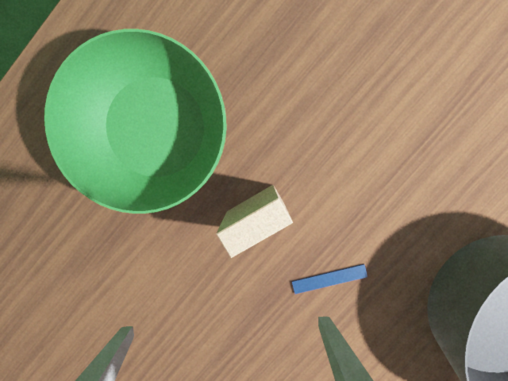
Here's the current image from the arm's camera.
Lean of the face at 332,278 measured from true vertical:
90 degrees
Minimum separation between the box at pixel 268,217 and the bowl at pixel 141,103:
3 centimetres
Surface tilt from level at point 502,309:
0 degrees
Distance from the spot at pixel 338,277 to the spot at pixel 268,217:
13 centimetres
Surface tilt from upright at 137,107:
90 degrees
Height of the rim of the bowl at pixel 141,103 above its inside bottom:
5 centimetres
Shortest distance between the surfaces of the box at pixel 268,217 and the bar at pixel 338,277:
7 centimetres
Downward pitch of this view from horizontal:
83 degrees
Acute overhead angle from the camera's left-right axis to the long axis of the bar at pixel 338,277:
14 degrees
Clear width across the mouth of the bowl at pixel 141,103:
13 centimetres
